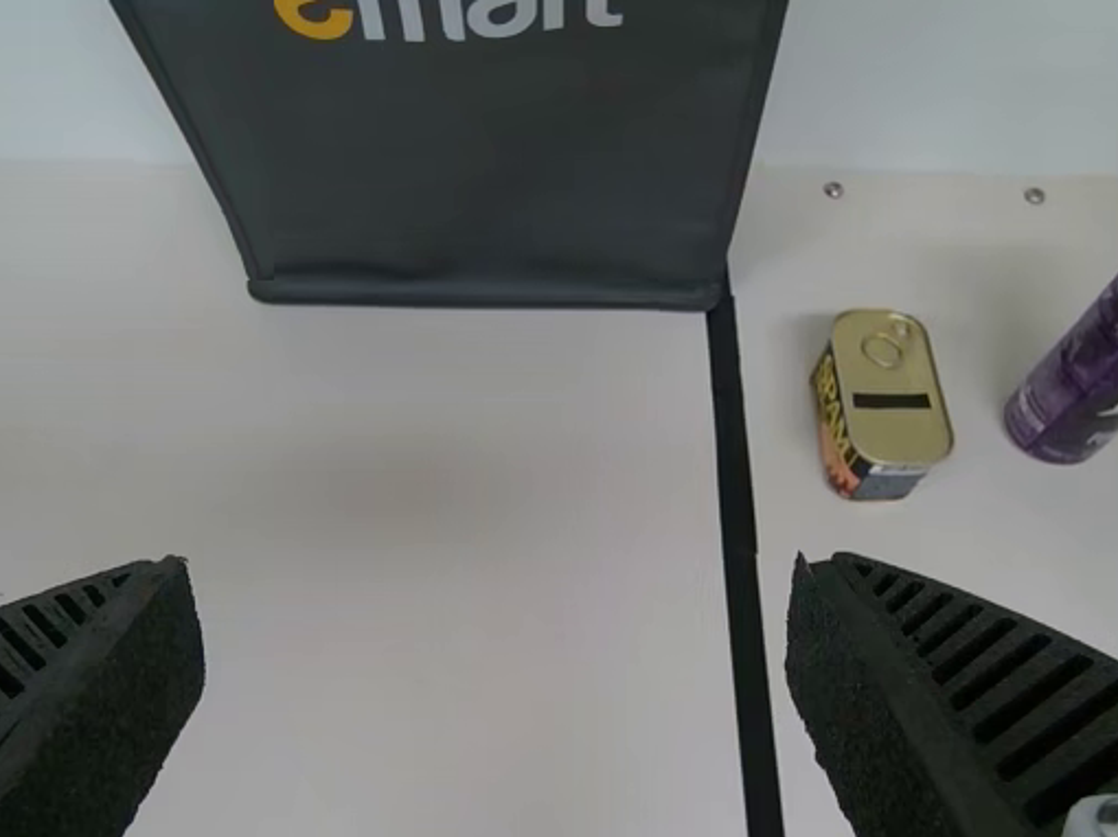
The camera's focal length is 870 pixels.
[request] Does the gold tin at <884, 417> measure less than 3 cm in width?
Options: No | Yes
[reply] No
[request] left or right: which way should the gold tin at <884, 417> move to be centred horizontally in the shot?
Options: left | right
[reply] left
